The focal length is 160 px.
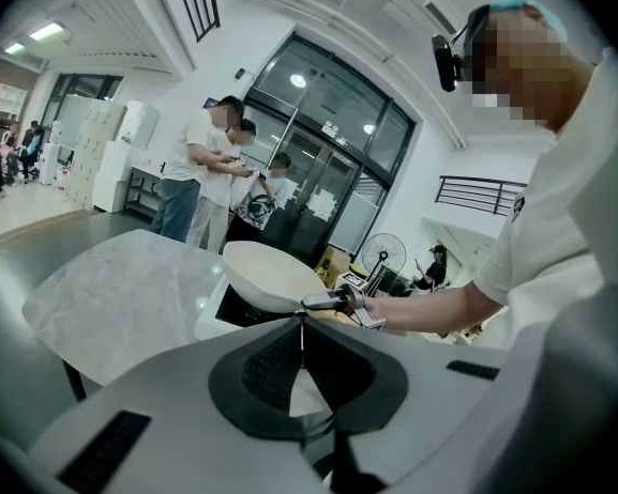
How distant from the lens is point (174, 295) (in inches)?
14.47

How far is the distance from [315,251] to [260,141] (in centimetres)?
233.1

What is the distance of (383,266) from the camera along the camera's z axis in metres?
3.08

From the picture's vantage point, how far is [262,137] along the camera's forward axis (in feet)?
7.86

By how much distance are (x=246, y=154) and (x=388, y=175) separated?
2.96m

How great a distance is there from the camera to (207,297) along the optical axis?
0.44m

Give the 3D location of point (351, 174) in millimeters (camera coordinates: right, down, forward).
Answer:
(878, -1462, 3069)

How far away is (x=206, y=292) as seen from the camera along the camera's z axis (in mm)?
456

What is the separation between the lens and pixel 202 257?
62.9cm

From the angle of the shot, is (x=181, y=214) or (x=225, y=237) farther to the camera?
(x=225, y=237)

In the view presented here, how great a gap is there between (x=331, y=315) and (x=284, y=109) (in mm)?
3194

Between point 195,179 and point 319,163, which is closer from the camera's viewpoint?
point 195,179

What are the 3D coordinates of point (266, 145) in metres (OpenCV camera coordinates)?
(-0.725, -1.750, 2.451)

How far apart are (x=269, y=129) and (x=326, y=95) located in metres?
1.40

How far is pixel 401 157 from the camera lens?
128.91 inches

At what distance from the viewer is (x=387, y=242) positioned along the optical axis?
9.053 feet

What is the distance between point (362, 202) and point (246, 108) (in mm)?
2916

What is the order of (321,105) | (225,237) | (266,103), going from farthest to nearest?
1. (321,105)
2. (266,103)
3. (225,237)

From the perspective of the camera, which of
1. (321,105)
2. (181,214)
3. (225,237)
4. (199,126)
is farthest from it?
(321,105)

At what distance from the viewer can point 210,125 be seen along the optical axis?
85.2 centimetres

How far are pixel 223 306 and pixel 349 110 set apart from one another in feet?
12.84

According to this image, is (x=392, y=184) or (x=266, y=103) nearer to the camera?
(x=266, y=103)

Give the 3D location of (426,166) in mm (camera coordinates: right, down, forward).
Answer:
(2839, -1909, 3173)
